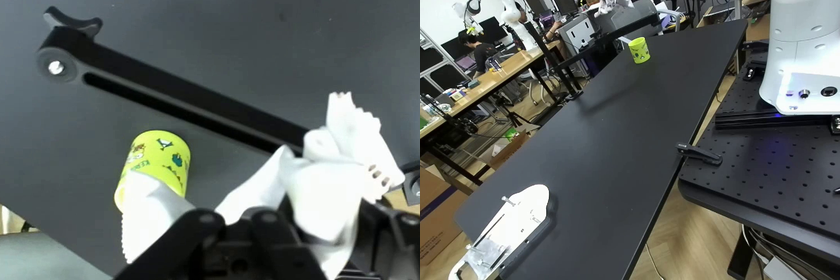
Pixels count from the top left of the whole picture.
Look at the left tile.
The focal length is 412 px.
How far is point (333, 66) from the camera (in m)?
0.505
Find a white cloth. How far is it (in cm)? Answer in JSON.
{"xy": [325, 192], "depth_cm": 14.7}
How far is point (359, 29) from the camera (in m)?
0.472
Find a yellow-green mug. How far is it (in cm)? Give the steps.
Location: (159, 157)
Opposite edges: (124, 164), (187, 173)
Size in the image = √((187 − 124)² + (173 − 164)²) = 64 px
Physical size ≈ 8.3 cm
Distance from the camera = focal length × physical size / size in the image = 412 × 8.3 / 64 = 53.4 cm
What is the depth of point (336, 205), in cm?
14.5
